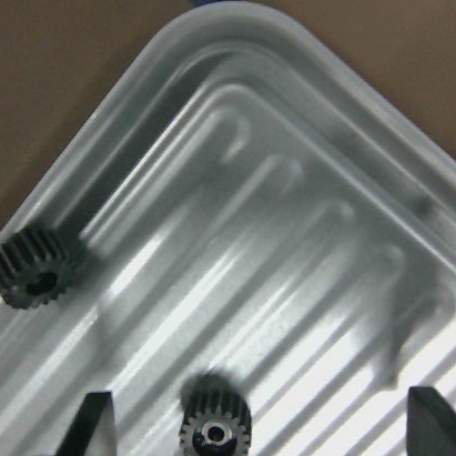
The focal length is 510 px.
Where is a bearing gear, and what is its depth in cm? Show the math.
Position in the image: (31, 273)
Edges: (13, 235), (49, 299)
Apparent size = sqrt((49 - 13)**2 + (299 - 235)**2) = 73 px
Actual size ~ 2.1 cm
Depth = focal length * actual size / apparent size = 510 * 2.1 / 73 = 14.7 cm
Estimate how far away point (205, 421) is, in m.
0.150
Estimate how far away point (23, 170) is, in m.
0.152
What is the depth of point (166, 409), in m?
0.161
